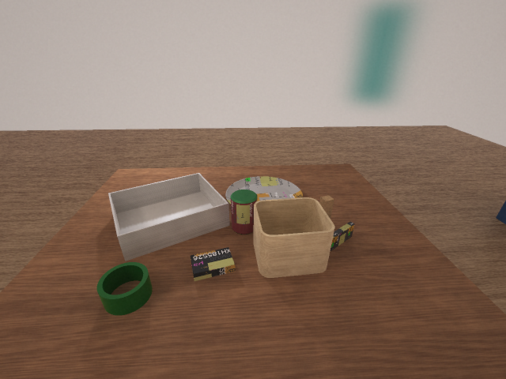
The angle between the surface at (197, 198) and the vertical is 90 degrees.
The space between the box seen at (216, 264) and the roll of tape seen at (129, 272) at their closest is 8.9 centimeters.
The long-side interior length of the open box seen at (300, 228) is 15.6 centimeters.
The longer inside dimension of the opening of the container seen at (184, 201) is 27.7 centimeters.
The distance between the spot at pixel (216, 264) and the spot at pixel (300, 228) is 25.5 centimeters.
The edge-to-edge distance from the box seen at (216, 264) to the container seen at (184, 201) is 8.6 centimeters.
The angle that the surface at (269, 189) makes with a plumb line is 90 degrees.
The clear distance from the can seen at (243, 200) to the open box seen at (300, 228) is 2.4 centimeters.
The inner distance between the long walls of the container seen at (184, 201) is 22.5 centimeters.
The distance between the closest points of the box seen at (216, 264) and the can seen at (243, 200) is 8.0 centimeters.
